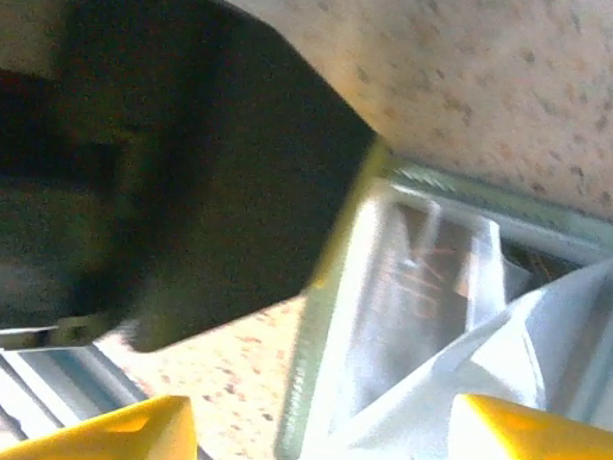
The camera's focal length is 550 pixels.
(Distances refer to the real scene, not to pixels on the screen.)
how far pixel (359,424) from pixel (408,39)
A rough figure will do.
Roughly 11 cm.

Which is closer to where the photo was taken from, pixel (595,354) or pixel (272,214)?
Pixel (272,214).

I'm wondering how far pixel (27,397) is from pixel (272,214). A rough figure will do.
Roughly 23 cm.

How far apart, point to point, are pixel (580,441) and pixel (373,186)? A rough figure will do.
Roughly 8 cm.

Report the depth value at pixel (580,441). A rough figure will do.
Roughly 7 cm.

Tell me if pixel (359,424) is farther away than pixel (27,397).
No.

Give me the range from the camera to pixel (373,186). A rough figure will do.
Roughly 14 cm.

